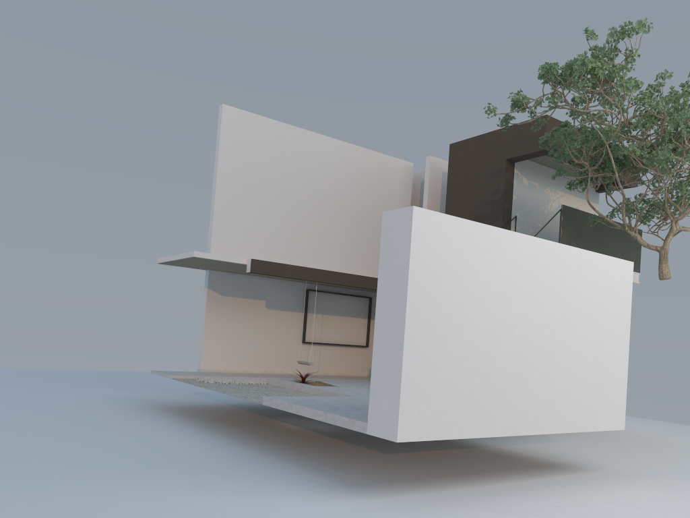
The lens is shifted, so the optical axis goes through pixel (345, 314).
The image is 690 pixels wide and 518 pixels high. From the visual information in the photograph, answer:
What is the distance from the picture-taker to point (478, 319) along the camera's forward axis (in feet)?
21.5

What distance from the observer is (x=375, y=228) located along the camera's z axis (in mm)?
15387

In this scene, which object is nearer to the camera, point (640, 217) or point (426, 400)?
point (426, 400)

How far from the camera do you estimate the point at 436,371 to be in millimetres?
6176

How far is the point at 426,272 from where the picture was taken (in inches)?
239

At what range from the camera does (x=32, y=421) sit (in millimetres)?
9141

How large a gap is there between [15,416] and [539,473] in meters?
8.05

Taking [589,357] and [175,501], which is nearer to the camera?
[175,501]

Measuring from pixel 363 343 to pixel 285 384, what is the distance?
15.1 ft

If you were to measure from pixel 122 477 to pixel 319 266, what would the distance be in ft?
28.8

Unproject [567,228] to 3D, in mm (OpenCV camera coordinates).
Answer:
(4604, -1802, 12335)

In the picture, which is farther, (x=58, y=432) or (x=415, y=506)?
(x=58, y=432)

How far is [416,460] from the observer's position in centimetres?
833

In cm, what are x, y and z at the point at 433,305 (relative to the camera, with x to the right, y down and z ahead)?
(91, -10, 614)

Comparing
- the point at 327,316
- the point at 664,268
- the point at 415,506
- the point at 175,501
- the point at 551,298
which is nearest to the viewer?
the point at 175,501

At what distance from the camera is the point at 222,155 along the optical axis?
1289 centimetres

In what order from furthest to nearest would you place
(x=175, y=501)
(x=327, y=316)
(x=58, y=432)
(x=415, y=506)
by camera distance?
(x=327, y=316)
(x=58, y=432)
(x=415, y=506)
(x=175, y=501)

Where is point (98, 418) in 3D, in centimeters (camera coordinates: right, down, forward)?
(-411, 172, 990)

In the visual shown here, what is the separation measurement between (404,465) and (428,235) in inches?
132

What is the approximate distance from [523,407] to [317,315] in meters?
7.92

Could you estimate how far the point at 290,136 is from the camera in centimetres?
1387

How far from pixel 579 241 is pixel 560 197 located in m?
1.96

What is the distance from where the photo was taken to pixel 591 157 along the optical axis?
10.9m
